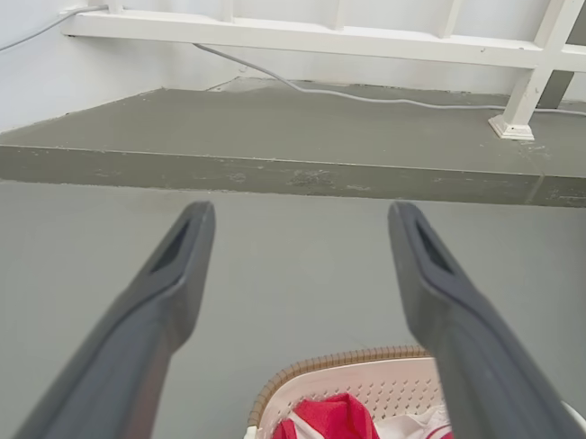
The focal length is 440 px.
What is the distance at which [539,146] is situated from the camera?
87.3 centimetres

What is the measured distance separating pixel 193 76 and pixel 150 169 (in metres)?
0.288

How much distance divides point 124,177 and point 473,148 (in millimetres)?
651

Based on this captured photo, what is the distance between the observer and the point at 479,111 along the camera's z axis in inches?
37.65

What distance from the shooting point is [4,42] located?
2.152ft

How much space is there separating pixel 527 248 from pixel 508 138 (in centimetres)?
25.6

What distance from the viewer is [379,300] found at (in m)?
0.646

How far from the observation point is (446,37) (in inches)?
29.75

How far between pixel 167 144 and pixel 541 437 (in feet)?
2.521

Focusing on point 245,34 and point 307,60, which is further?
point 307,60

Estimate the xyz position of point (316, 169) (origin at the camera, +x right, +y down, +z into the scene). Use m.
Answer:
(0.040, -0.089, 0.768)

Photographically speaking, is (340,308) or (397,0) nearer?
(340,308)

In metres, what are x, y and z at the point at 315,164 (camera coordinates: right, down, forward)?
(0.038, -0.097, 0.762)

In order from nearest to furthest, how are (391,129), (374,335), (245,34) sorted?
(374,335) → (245,34) → (391,129)

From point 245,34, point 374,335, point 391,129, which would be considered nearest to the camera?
point 374,335

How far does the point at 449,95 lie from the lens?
1018 millimetres

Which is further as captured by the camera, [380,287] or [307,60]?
[307,60]

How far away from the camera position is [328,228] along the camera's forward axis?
74.6 centimetres

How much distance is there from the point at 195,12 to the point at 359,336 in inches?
27.77

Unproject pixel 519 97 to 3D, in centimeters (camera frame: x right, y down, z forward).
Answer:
(44.0, -23.8, 84.3)

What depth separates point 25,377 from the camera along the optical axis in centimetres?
51.6

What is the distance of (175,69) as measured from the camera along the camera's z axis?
0.910 m

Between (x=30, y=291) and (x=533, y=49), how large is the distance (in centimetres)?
90.9
